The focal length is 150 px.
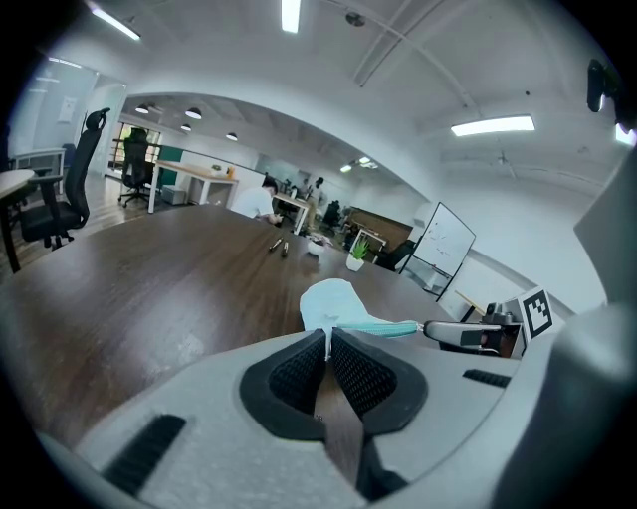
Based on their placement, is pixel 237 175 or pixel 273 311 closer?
pixel 273 311

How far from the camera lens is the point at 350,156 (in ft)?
15.540

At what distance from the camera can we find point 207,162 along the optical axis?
80.10 inches

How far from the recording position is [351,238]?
14.192 ft

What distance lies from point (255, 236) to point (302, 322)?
35.5 centimetres

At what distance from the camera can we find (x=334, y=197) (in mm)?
5289

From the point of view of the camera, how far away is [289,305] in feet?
0.855

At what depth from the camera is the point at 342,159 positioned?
15.718 ft

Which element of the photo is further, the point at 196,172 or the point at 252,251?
the point at 196,172

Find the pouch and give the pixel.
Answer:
(334, 302)

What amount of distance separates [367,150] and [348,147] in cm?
36.9

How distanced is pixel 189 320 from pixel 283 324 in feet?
0.432

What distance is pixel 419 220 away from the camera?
3.218 m

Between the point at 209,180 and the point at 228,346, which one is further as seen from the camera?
the point at 209,180

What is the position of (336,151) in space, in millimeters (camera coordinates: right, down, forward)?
(429, -3623, 4645)

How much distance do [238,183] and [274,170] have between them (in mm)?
3066

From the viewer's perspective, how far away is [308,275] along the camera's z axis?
389mm

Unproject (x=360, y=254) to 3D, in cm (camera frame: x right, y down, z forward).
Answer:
(13.4, -0.4, 54.9)
